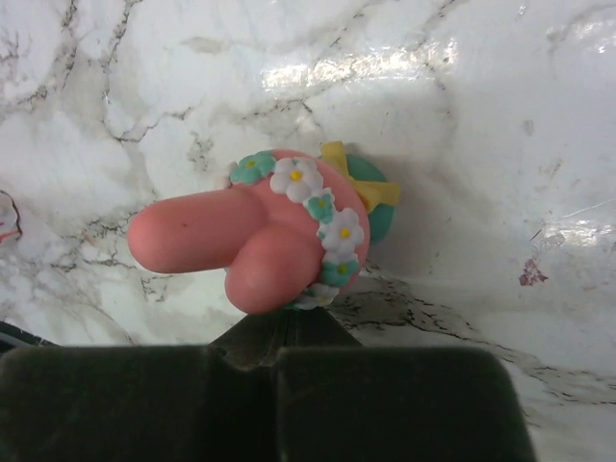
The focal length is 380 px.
closest between the pink-white toy at x=280, y=231 and point x=81, y=323 - the pink-white toy at x=280, y=231
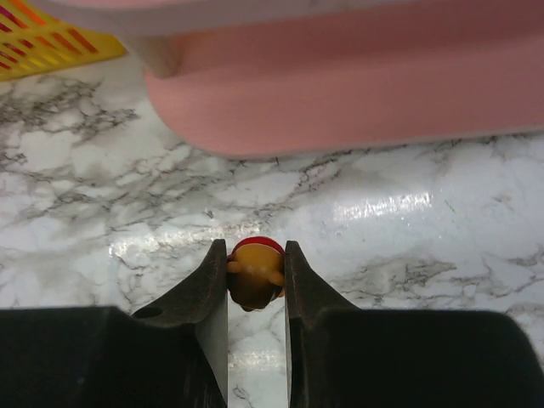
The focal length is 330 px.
closest between point x=161, y=141 and the small orange bear at x=255, y=275 - the small orange bear at x=255, y=275
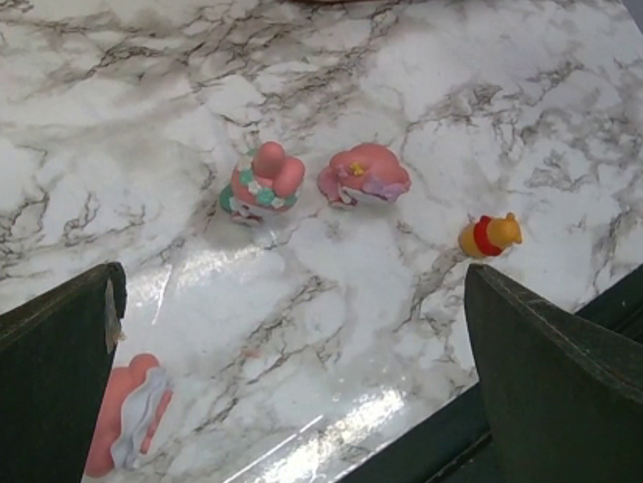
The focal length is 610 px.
closest between point x=629, y=284 and point x=165, y=154 - point x=165, y=154
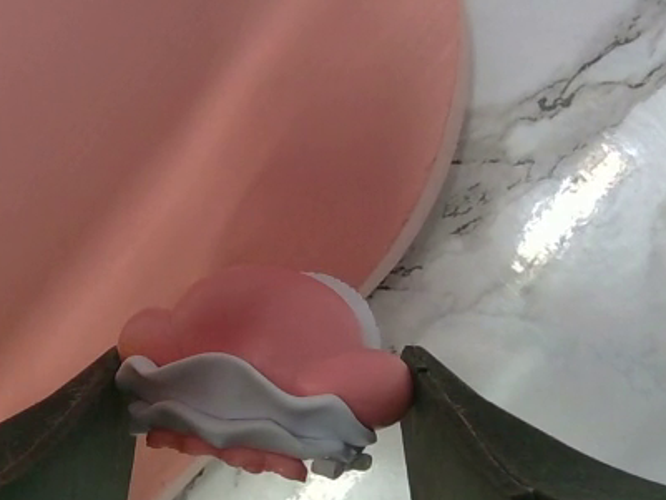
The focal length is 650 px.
closest between the small pink-and-white plastic figurine at x=258, y=369 and the pink three-tier plastic shelf at x=78, y=127 - the small pink-and-white plastic figurine
